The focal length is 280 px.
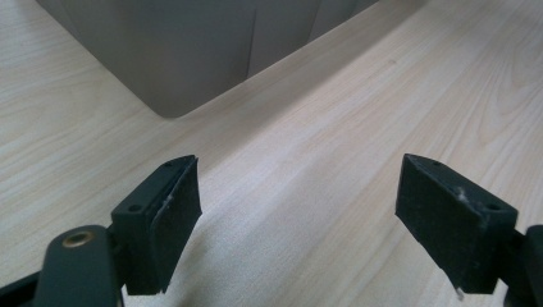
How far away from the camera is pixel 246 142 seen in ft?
0.495

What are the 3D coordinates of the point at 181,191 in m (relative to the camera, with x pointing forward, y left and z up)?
(0.079, 0.026, -0.011)

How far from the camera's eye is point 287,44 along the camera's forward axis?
18.1 cm

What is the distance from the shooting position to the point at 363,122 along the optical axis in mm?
172

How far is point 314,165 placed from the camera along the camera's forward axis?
0.150 metres

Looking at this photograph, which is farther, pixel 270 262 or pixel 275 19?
pixel 275 19

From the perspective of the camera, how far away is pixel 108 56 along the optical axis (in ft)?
0.469

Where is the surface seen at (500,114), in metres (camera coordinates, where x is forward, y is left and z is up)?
(0.197, -0.163, 0.028)

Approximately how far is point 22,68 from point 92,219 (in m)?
0.104

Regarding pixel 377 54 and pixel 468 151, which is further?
pixel 377 54

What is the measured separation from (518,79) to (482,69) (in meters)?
0.030

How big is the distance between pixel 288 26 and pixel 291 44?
0.021 meters

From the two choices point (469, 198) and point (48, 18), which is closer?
point (469, 198)

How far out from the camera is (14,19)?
0.172 metres

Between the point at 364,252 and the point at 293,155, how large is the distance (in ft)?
0.194

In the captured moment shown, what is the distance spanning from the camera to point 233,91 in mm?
168

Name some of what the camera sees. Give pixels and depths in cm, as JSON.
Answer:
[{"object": "bare wooden table", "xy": [359, 120], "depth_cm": 17.2}, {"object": "grey bin", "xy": [185, 51], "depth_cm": 11.8}]

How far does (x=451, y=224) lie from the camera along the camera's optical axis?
71 millimetres
